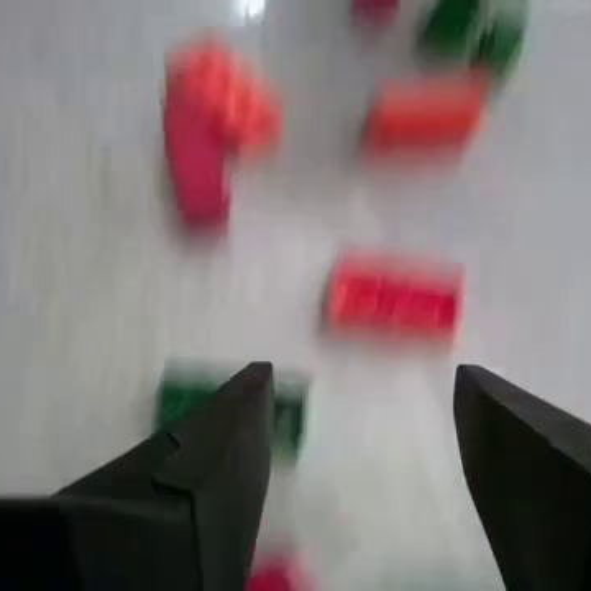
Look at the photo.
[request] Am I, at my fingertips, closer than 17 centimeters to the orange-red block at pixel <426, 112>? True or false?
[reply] False
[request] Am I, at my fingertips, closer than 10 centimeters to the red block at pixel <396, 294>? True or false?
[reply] False
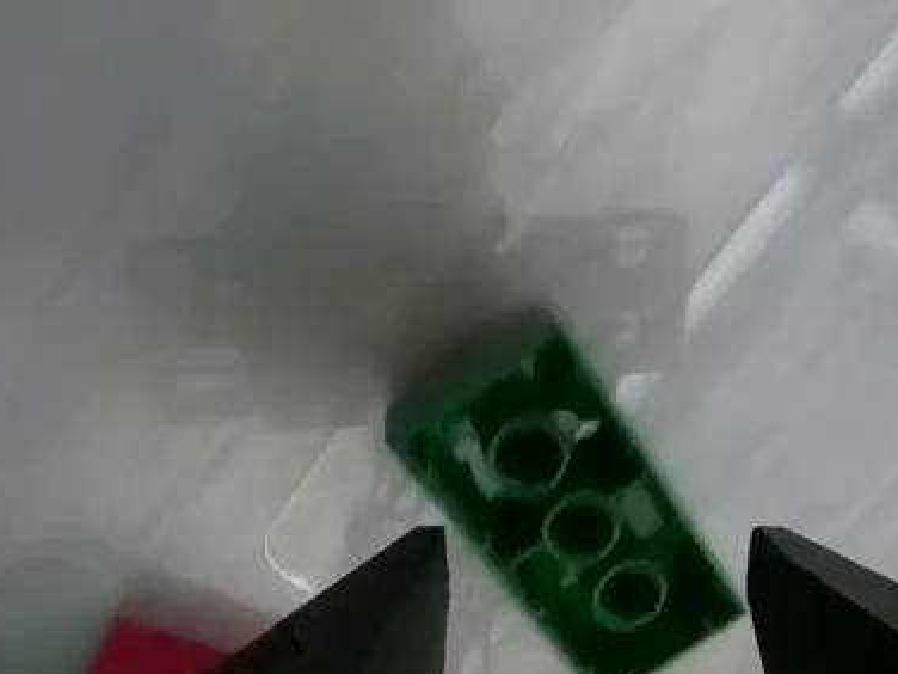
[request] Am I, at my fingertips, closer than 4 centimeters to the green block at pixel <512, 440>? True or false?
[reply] True
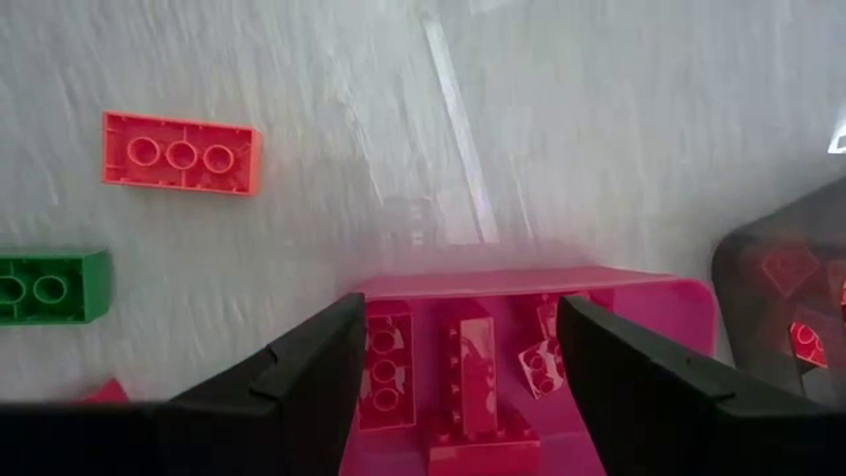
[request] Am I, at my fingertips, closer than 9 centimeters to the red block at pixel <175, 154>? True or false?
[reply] False
